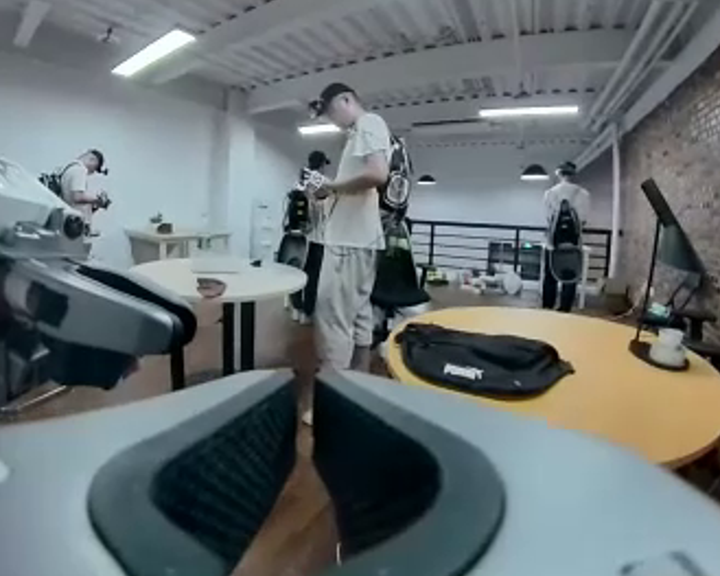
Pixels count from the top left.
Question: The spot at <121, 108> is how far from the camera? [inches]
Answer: Maybe 114.6 in.

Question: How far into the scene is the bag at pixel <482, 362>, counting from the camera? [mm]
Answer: About 801 mm from the camera.

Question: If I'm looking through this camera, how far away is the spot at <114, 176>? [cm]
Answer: Its depth is about 308.8 cm.

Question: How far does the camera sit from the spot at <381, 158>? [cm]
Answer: Approximately 149.7 cm.

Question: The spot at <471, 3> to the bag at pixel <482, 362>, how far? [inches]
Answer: ~117.6 in

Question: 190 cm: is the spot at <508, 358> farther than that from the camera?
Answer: Nope

